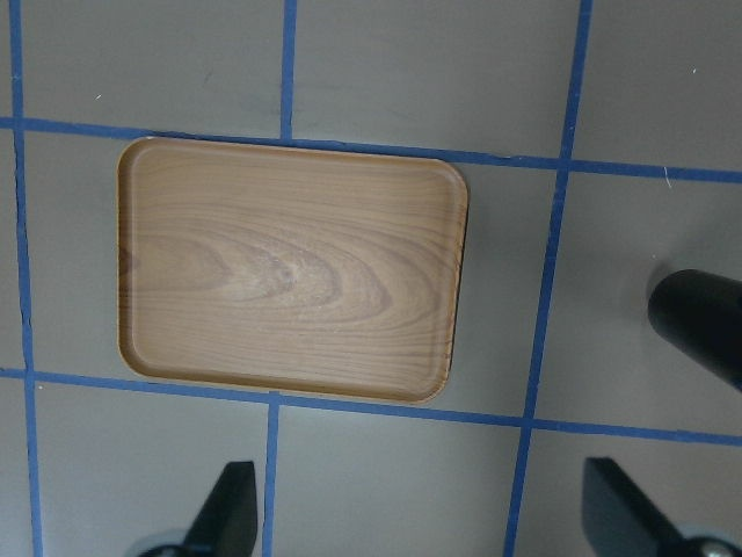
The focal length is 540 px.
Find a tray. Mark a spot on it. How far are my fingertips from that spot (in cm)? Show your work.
Where the fingertips would meet: at (415, 473), depth ≈ 16.0 cm
Tray: at (295, 269), depth ≈ 48.4 cm
Ahead = object depth − fingertip depth = 48.4 − 16.0 = 32.4 cm
Right of the fingertips ≈ -8.5 cm
Down from the fingertips ≈ -6.5 cm
Total distance = √(ahead² + right² + down²) = √(32.4² + (-8.5)² + (-6.5)²) = 34.1 cm
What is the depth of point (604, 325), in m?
0.483
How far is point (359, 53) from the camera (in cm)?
44.8
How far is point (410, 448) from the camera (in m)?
0.514
